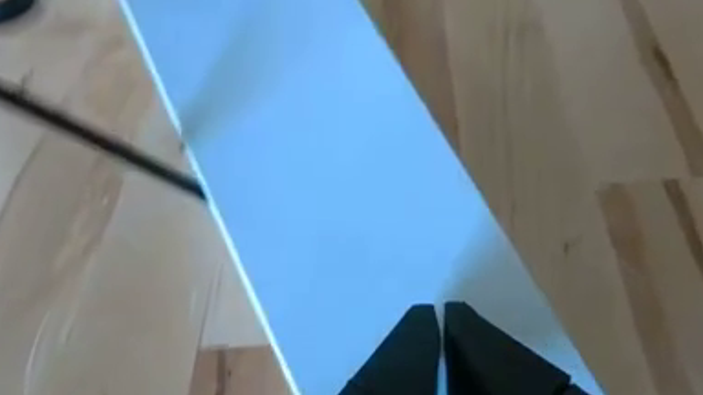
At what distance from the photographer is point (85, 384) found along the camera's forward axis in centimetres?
18.2

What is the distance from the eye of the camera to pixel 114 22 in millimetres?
318

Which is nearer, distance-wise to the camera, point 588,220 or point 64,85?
point 588,220

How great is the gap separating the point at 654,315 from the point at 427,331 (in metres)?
0.110

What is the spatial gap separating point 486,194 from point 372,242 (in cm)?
9.1

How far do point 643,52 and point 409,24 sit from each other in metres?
0.102

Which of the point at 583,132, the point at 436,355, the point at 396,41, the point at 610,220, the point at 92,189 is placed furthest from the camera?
the point at 396,41

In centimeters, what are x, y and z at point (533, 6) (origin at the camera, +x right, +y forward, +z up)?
(8.4, 27.4, 8.8)

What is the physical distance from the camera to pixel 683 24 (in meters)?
0.251

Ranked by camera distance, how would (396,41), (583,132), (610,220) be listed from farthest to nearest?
(396,41)
(583,132)
(610,220)

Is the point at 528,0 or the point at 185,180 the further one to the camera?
the point at 528,0

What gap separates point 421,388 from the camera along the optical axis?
7.1 cm

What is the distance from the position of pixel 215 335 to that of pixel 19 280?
81 millimetres

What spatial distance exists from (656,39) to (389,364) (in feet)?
0.748

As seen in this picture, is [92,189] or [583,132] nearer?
[583,132]

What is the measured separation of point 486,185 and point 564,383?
0.142 metres

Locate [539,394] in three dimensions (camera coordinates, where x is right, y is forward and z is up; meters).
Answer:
(0.022, 0.068, -0.023)

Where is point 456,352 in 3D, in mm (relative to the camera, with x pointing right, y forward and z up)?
(16, 86, -23)

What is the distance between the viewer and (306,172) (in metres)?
0.135

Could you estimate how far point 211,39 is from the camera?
15.6 centimetres

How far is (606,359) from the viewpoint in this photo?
6.34 inches

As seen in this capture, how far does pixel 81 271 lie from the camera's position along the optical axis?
8.33 inches

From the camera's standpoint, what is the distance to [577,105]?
0.228m
